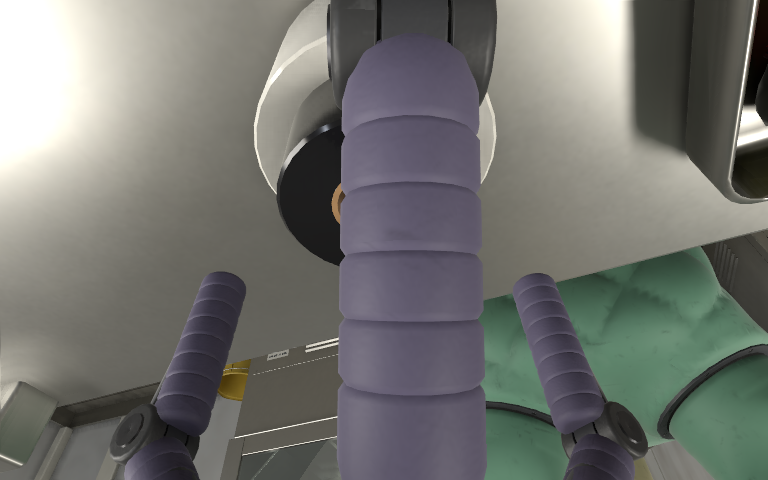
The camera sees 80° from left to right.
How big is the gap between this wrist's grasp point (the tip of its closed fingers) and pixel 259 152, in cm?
5.1

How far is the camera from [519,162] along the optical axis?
0.707 ft

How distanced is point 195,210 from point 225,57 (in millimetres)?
83

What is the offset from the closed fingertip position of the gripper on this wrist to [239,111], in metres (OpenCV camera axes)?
(-0.061, -0.047, 0.064)

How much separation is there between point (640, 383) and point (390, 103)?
1.999 ft

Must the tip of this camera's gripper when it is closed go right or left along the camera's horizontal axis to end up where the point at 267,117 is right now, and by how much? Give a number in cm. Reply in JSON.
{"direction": "left", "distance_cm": 3.6}

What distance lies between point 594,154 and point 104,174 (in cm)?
23.0

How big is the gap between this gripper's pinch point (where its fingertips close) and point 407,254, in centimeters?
9.2

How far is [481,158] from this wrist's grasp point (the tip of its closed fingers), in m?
0.046

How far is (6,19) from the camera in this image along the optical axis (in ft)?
0.553

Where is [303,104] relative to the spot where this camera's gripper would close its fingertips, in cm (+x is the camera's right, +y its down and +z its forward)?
(-2.4, -3.3, 0.5)

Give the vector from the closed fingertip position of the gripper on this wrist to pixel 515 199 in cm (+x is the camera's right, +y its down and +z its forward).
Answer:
(6.6, -1.3, 10.0)

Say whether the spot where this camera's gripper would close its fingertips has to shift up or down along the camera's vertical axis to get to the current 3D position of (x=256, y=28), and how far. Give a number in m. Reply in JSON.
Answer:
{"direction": "up", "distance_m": 0.072}

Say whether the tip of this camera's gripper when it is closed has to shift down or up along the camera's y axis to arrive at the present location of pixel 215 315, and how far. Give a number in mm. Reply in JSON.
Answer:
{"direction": "down", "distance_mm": 29}

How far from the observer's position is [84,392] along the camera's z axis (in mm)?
349

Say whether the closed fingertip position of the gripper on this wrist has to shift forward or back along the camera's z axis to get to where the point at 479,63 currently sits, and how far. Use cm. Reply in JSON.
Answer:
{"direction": "back", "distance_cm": 8.7}

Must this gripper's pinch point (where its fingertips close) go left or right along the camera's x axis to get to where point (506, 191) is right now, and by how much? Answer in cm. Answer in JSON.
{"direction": "right", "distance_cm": 6.1}

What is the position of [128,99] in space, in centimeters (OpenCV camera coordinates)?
(-10.6, -5.8, 19.1)

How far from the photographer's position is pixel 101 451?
2.728 m

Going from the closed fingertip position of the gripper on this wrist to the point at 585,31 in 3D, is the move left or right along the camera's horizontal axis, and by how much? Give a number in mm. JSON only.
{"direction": "right", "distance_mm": 77}
